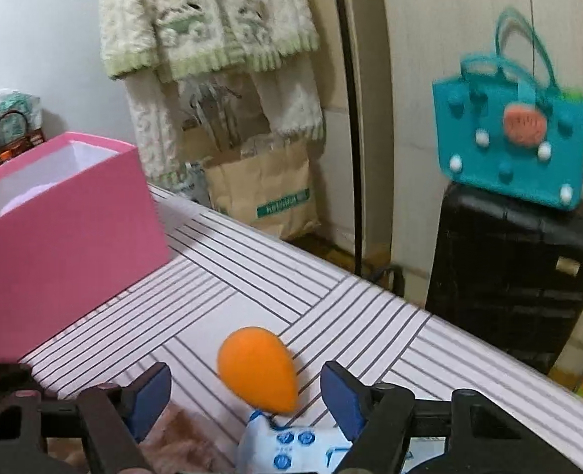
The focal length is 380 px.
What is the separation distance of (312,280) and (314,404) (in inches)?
4.14

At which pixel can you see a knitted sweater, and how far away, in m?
(200, 4), 0.751 m

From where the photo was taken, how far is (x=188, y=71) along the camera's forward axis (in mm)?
808

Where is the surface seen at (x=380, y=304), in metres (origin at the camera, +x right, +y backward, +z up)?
(0.061, -0.247, -0.044)

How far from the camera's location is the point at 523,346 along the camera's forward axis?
64.1cm

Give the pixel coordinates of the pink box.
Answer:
(24, 280)

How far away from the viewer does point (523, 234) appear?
567 millimetres

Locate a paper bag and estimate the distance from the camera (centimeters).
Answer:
(265, 189), 106.8 centimeters

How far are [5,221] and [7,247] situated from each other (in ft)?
0.060

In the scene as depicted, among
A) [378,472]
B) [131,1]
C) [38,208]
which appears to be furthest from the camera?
[131,1]

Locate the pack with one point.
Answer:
[290,450]

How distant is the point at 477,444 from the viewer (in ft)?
0.207

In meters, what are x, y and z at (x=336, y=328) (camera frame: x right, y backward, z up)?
(0.029, -0.233, -0.058)

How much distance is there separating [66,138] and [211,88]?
1027mm

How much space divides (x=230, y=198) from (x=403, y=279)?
56.4cm

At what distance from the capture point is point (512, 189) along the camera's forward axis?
59.8 centimetres

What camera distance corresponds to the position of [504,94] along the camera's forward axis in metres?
0.524

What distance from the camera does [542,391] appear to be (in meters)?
0.172

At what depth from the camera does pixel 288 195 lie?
1.107 metres

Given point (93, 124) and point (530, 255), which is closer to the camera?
point (530, 255)

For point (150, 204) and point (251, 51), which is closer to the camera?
point (150, 204)

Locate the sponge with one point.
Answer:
[257, 370]
